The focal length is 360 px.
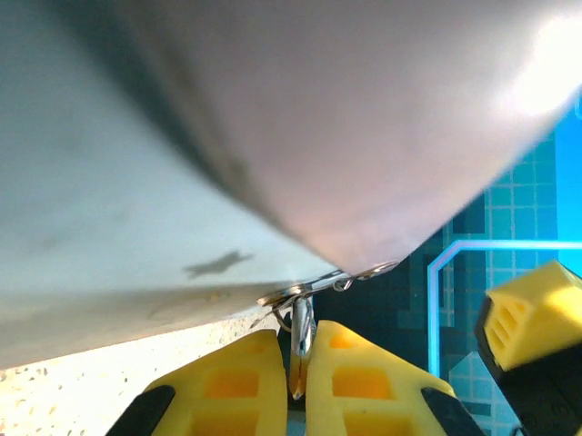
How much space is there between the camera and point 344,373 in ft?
0.227

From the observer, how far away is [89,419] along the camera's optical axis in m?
0.133

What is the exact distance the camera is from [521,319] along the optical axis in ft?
0.488

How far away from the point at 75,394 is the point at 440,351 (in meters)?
0.621

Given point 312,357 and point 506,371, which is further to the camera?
point 506,371

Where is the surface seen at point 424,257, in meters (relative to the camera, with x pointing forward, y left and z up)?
(0.633, -0.239, -0.072)

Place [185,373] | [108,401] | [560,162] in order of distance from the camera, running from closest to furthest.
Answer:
1. [185,373]
2. [108,401]
3. [560,162]

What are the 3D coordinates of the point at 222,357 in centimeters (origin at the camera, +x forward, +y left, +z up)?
(7.4, 1.4, -2.9)

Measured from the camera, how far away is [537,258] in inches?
23.20

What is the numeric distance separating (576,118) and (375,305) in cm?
46.4

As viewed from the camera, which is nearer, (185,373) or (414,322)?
(185,373)

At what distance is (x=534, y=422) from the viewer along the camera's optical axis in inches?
6.67

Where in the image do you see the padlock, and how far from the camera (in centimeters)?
(304,329), 7.8 centimeters

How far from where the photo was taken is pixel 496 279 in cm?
60.3

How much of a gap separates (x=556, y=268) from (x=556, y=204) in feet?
1.827

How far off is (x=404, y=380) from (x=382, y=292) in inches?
24.06

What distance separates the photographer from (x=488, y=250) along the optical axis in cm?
60.8

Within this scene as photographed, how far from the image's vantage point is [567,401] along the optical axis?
0.559ft
